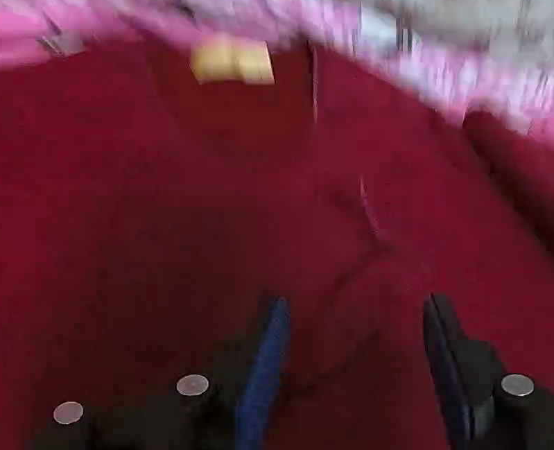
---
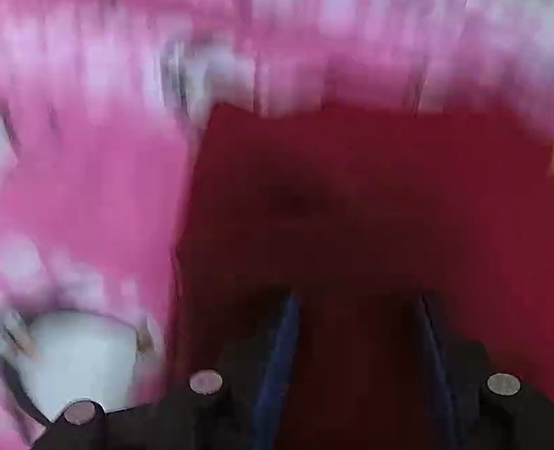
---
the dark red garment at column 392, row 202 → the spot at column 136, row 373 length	11 cm
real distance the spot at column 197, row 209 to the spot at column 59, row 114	8 cm
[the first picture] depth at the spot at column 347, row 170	22 cm
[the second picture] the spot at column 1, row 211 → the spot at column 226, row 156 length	9 cm
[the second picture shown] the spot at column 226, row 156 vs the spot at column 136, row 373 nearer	the spot at column 136, row 373
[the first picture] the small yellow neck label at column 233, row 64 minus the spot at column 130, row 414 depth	16 cm
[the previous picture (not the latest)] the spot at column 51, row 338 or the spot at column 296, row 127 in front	the spot at column 51, row 338
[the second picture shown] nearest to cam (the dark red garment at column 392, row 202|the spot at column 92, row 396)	the spot at column 92, row 396
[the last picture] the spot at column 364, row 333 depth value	13 cm
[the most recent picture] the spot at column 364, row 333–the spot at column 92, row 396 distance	8 cm
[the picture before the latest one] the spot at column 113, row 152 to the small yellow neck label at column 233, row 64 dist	10 cm
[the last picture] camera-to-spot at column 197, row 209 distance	15 cm
